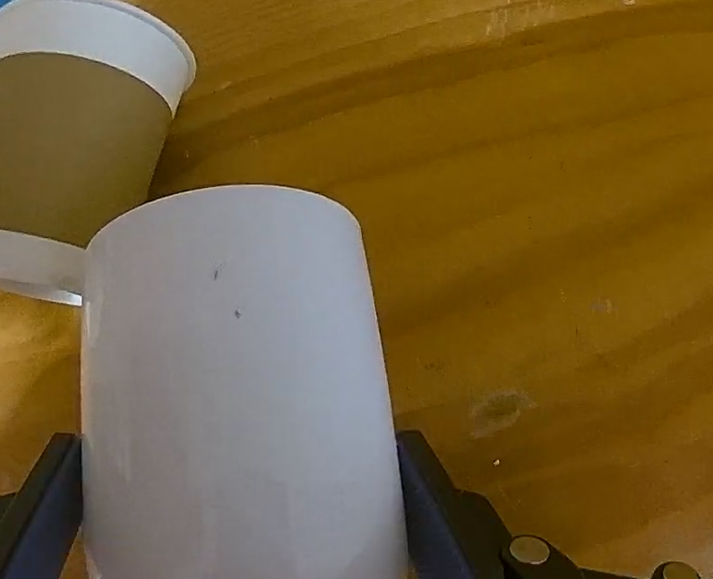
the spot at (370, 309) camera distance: 10.9 centimeters.
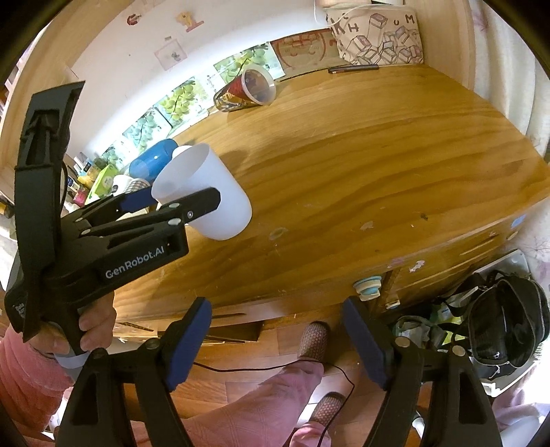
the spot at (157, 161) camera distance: 32.5 centimeters.
